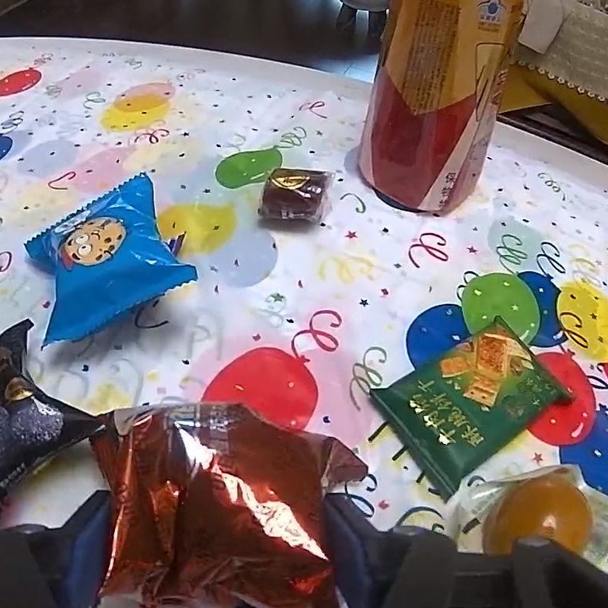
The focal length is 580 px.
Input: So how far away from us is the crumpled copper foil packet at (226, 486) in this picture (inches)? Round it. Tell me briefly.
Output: About 5 inches from the camera.
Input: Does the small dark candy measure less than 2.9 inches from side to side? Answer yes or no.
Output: yes
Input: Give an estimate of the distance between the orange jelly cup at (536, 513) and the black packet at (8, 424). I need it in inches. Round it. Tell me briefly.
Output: ~7 inches
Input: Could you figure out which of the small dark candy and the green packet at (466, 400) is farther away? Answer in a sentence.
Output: The small dark candy is the more distant one.
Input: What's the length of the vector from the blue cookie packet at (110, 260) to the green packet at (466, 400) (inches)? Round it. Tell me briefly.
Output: Around 6 inches, point to point.
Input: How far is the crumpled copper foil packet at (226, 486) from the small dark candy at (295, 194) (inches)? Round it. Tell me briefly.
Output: Roughly 7 inches in a straight line.
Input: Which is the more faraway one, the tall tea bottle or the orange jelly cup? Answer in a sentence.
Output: The tall tea bottle is farther.
